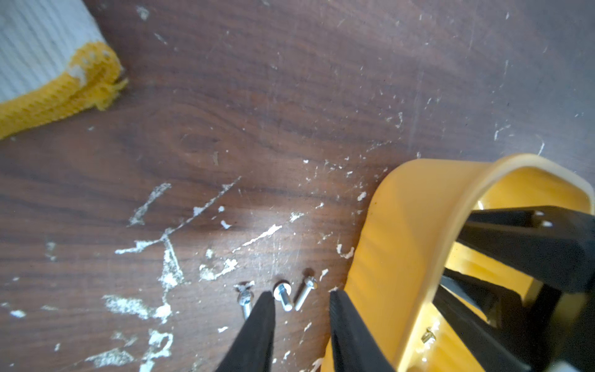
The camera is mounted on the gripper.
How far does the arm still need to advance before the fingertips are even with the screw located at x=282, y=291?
around 3.1 centimetres

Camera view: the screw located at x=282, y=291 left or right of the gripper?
left

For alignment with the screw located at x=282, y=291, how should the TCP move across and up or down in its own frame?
left 1.2 centimetres and down 3.4 centimetres

